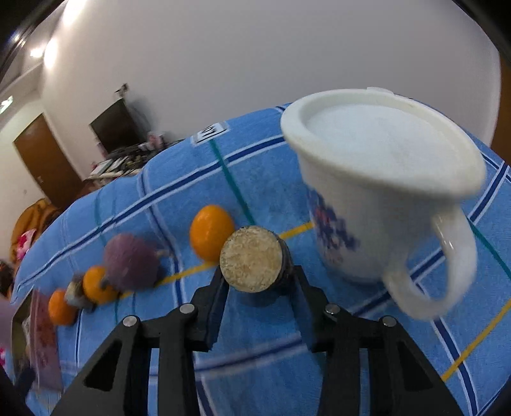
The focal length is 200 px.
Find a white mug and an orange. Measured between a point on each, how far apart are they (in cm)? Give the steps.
White mug: at (373, 207), depth ≈ 5.6 cm
Orange: at (211, 227), depth ≈ 13.8 cm
Gap in the image plane ≈ 7.1 cm
Depth gap = 13.8 − 5.6 = 8.2 cm
Distance = √(gap in the image plane² + depth gap²) = √(7.1² + 8.2²) = 10.8 cm
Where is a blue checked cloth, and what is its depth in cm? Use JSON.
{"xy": [259, 369], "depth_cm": 9.2}
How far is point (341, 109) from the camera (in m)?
0.09
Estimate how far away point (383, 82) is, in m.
0.60
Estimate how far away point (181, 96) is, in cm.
104.1
